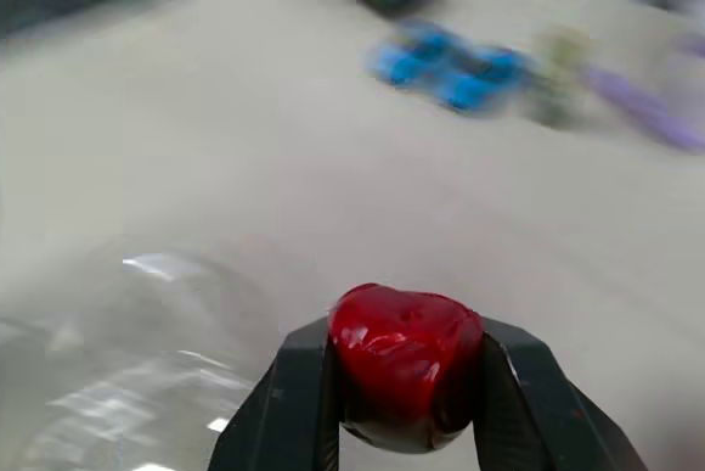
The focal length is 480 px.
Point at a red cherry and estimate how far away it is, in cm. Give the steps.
Location: (406, 346)
Endpoints: (387, 448), (413, 292)
Apparent size = sqrt((413 - 387)**2 + (448 - 292)**2) = 158 px
Physical size ~ 2.7 cm
Depth = focal length * physical size / apparent size = 480 * 2.7 / 158 = 8.2 cm
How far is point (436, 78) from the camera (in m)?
0.461
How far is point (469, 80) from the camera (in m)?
0.447
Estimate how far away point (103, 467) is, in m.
0.249
